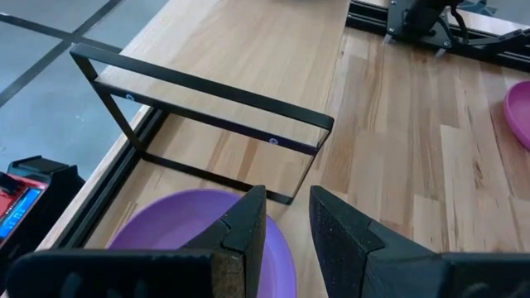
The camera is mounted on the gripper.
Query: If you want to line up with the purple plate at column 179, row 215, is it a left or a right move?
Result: left
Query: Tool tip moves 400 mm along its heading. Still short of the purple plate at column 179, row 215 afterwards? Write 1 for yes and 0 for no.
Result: 0
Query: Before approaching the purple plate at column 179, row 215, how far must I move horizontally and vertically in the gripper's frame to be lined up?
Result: left: 112 mm, then down: 120 mm
